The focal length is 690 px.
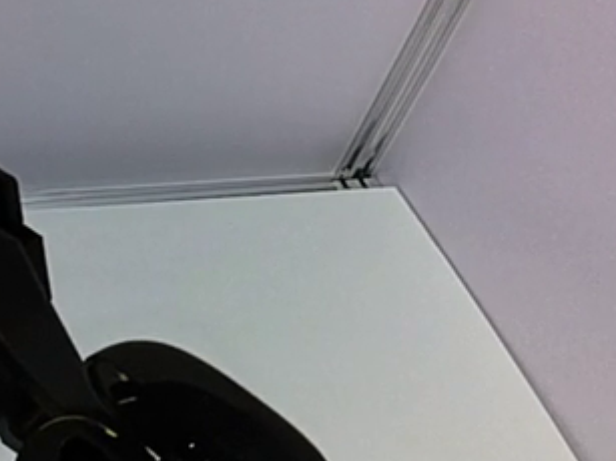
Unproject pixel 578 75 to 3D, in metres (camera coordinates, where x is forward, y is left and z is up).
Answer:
(0.622, -0.267, 0.147)

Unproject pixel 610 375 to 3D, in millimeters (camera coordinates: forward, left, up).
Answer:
(621, -299, -144)

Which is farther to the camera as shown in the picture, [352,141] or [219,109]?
[352,141]

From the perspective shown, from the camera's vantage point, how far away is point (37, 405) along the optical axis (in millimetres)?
129

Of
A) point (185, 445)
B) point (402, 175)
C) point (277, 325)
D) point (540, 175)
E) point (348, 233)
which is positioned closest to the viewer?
point (185, 445)

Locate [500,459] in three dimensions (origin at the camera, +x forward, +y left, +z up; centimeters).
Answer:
(61.2, -18.6, -21.8)

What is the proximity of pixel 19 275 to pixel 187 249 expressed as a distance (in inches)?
19.97

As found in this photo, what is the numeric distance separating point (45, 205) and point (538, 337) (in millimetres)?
531

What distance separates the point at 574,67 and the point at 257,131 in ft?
1.168

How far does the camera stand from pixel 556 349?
67.6 centimetres

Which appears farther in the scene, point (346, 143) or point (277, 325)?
point (346, 143)

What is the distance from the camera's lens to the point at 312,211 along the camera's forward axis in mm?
758

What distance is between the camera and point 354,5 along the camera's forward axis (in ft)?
2.277

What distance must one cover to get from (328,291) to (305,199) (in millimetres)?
132

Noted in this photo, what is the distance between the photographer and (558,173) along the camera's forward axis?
0.656 metres

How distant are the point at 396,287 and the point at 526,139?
0.681 feet

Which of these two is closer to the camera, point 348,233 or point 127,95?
point 127,95

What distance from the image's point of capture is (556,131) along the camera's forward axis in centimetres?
65.3

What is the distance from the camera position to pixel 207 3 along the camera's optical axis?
0.604 m

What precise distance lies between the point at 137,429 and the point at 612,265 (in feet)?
1.953

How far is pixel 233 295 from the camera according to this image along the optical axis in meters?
0.627

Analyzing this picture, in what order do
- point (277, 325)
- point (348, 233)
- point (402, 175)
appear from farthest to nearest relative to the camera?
point (402, 175) > point (348, 233) > point (277, 325)

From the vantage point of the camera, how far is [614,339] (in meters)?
0.617
